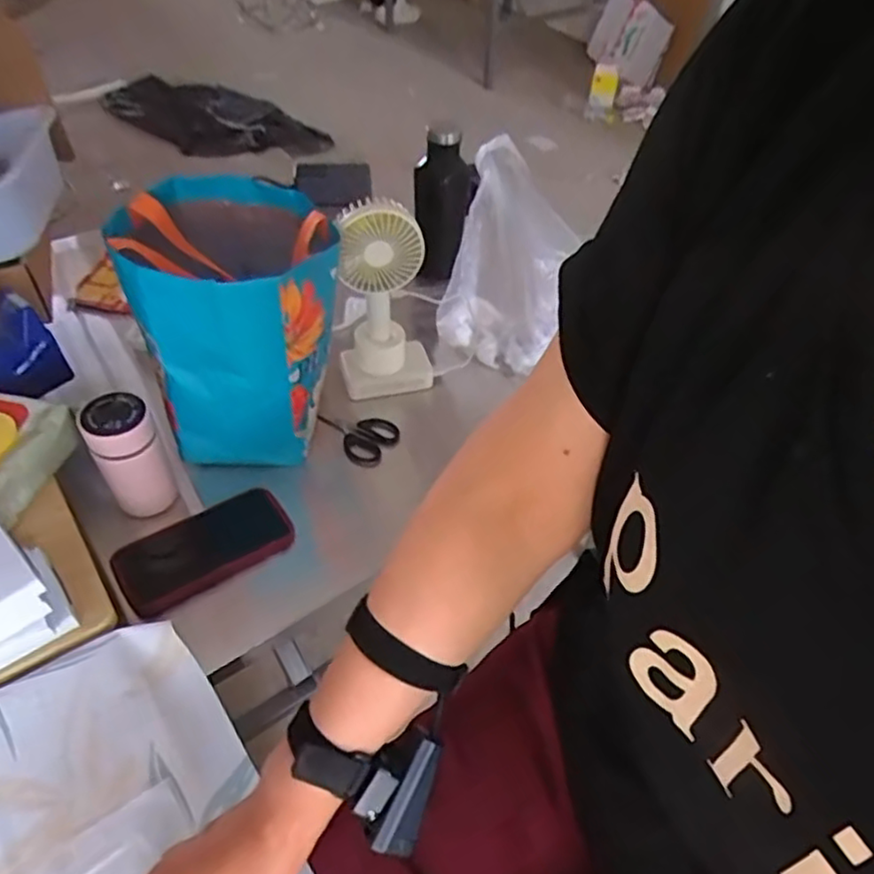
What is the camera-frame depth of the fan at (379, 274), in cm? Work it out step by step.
Opposite edges: (375, 198), (389, 395)
Actual size across the line of sight: about 24.1 cm
Apparent size = sqrt((389 - 375)^2 + (395 - 198)^2) = 197 px
Focal length: about 670 px
Distance from the camera = focal length * actual size / apparent size = 670 * 24.1 / 197 = 82.0 cm
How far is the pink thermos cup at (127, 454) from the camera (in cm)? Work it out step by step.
Opposite edges: (102, 394), (157, 515)
Actual size across the line of sight: about 13.6 cm
Apparent size = sqrt((157 - 102)^2 + (515 - 394)^2) = 133 px
Distance from the camera = focal length * actual size / apparent size = 670 * 13.6 / 133 = 68.5 cm
